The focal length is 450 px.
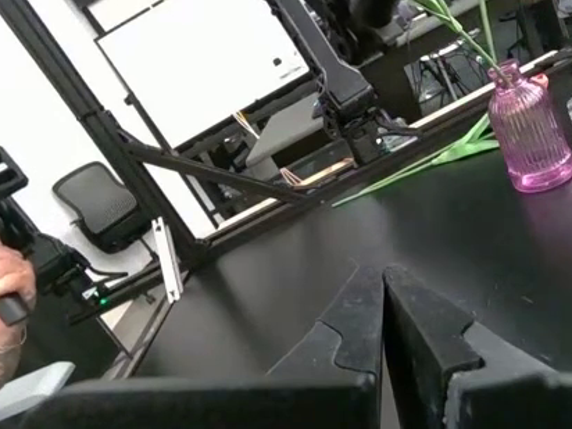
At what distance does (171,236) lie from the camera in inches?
32.38

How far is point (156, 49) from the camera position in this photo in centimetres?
342.3

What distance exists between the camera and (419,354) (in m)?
0.070

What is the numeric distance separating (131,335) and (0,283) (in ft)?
0.997

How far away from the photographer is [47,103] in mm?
3345

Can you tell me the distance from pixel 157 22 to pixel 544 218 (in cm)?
348.5

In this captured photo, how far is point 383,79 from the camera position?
3.366 ft

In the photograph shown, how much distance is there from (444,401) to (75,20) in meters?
3.975

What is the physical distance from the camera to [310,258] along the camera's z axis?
59.7cm

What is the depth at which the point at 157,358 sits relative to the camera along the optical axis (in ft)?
1.935

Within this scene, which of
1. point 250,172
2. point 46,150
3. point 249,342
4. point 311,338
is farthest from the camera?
point 46,150

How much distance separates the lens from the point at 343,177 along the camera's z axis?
2.480 ft

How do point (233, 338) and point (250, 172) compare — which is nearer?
point (233, 338)

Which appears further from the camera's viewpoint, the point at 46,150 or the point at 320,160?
the point at 46,150

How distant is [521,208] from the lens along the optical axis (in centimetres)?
42.2

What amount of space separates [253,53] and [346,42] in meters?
2.954

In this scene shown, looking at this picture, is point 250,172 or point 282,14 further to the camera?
point 250,172

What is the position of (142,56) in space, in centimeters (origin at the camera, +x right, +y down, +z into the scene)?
(-103.9, -116.4, 344.7)

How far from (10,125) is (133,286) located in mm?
2617

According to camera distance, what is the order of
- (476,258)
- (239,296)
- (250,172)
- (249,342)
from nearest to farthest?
(476,258)
(249,342)
(239,296)
(250,172)

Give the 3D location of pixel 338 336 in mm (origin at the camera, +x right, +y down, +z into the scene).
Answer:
(8, 19, 69)

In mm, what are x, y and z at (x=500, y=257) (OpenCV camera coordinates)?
(190, 38, 379)

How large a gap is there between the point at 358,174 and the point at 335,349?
0.685 m
